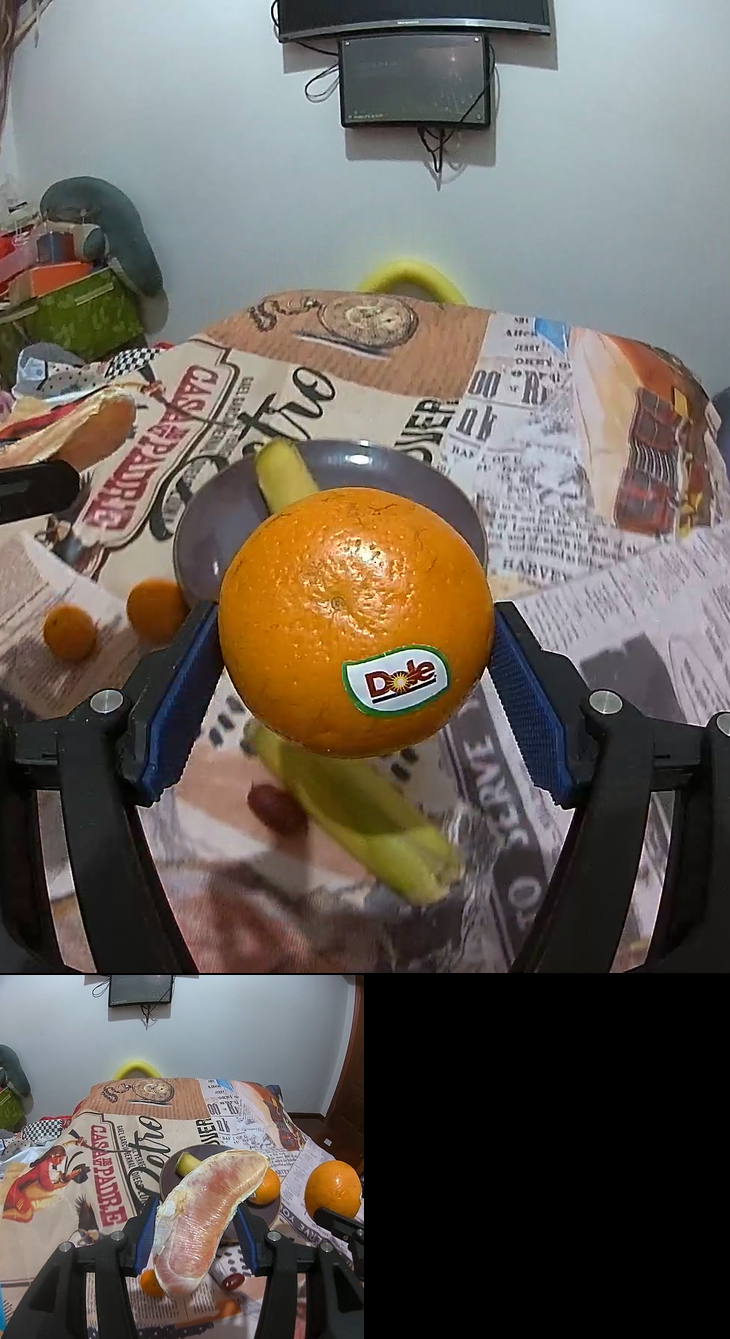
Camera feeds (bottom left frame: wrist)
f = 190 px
Q1. depth from camera for the pomelo wedge seen at (x=208, y=1218)
Roughly is fine. Reply in plain English.
A1. About 10 centimetres from the camera.

Q2. How wide does the hand have to open to take the pomelo wedge seen at (x=208, y=1218)? Roughly is fine. Reply in plain English.
A2. 4 centimetres, roughly.

